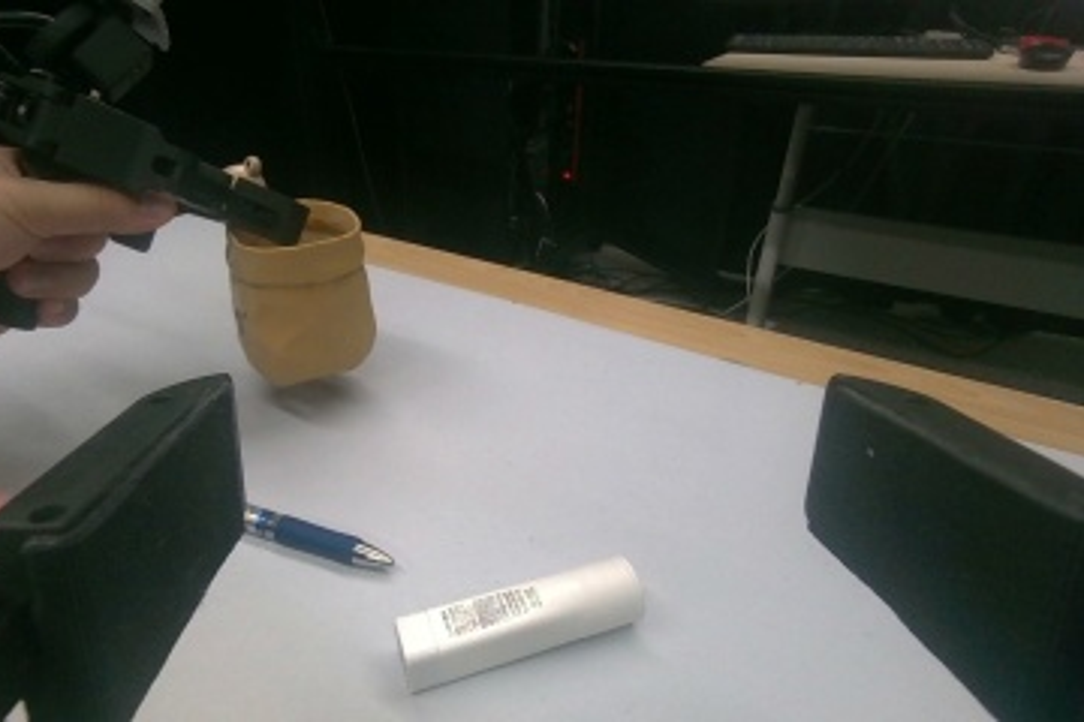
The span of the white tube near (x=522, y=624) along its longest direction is ninety-one millimetres.
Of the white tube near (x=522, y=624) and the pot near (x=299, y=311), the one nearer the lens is the white tube.
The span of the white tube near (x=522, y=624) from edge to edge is twenty-three millimetres.
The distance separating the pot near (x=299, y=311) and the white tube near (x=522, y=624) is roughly one hundred eighty-six millimetres.
